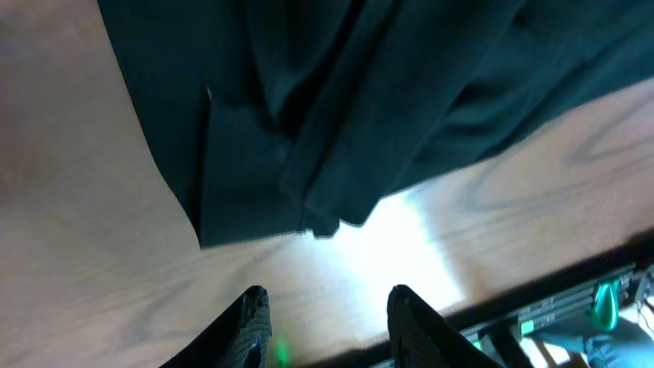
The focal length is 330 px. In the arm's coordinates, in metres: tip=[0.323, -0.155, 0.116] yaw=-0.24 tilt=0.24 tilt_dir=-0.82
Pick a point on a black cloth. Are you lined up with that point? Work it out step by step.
Black cloth: pixel (314, 102)
Spot straight below the gripper: (286, 125)
Error right in the picture ≈ 0.012 m
Error up in the picture ≈ 0.024 m
Picture right, in the arm's axes = (cos(yaw), sin(yaw)) = (cos(-0.24), sin(-0.24)) = (0.971, -0.238)
Picture up, in the arm's axes = (-sin(yaw), cos(yaw)) = (0.238, 0.971)
Move = error right × picture right + error up × picture up = 0.012 × (0.971, -0.238) + 0.024 × (0.238, 0.971) = (0.017, 0.020) m
Goal = tip + move = (0.323, -0.155) + (0.017, 0.020) = (0.340, -0.135) m
Length of the move = √(0.017² + 0.020²) = 0.026 m
Lined up (within 0.02 m)? 0.026 ≥ 0.02, so no
